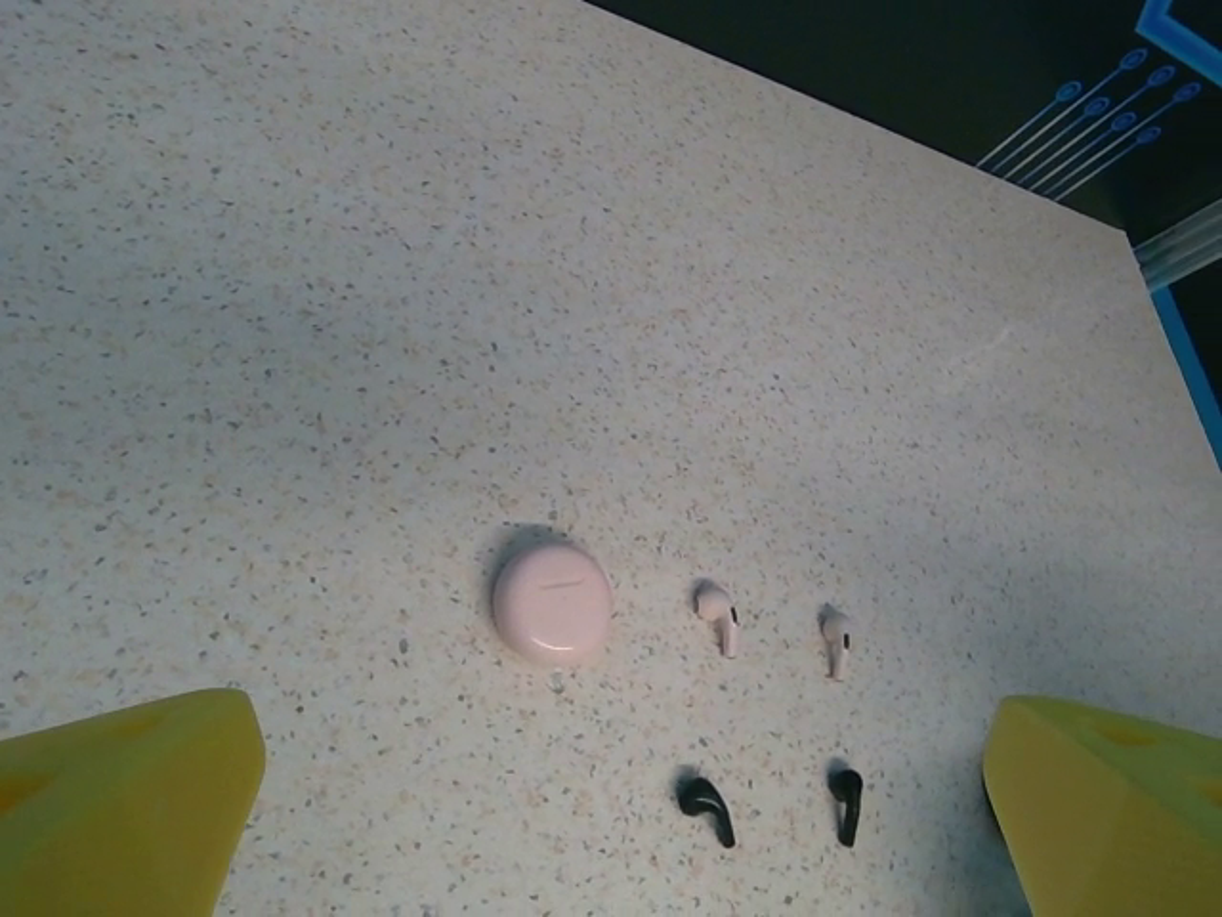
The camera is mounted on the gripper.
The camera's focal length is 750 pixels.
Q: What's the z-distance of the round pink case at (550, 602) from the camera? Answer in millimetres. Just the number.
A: 294
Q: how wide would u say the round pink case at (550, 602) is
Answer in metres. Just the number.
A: 0.050
